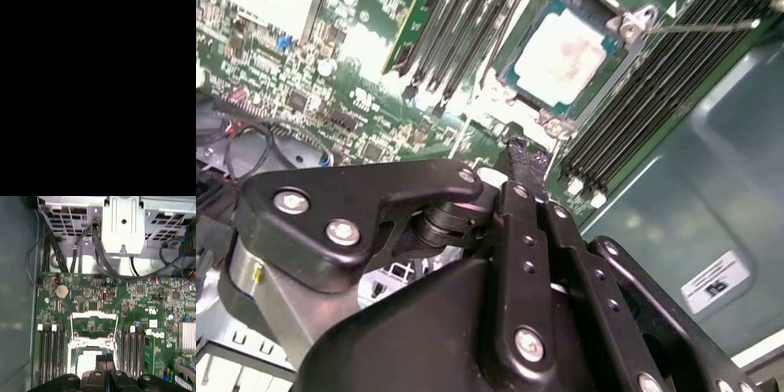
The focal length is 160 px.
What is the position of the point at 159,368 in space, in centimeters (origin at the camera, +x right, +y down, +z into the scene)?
(9.6, 11.6, 25.2)

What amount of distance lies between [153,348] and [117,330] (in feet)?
0.191

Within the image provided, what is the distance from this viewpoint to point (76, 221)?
220 mm

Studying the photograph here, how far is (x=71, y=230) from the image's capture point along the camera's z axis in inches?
9.70

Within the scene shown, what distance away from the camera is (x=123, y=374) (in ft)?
0.350

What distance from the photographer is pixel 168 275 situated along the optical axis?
27.1 centimetres

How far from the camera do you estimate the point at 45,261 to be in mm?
270

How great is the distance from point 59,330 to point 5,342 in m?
0.081

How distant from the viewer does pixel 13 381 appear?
0.188 metres

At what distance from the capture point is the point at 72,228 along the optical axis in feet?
0.783

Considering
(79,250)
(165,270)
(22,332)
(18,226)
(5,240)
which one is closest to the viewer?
(5,240)

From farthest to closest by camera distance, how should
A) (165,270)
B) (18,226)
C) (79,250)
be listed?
1. (79,250)
2. (165,270)
3. (18,226)

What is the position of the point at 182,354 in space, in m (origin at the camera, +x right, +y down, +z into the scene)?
(0.133, 0.096, 0.254)

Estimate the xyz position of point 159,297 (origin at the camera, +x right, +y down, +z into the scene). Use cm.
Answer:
(9.8, 0.5, 25.9)

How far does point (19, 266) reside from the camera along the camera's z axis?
0.194 metres

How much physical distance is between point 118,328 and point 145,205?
0.170 meters

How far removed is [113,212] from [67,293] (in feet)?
0.425

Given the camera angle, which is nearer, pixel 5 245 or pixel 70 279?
pixel 5 245

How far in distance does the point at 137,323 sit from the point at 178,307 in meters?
0.074

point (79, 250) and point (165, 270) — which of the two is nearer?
point (165, 270)

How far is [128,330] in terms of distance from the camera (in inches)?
9.47

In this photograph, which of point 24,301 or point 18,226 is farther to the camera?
point 24,301

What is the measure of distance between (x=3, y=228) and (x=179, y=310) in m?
0.262
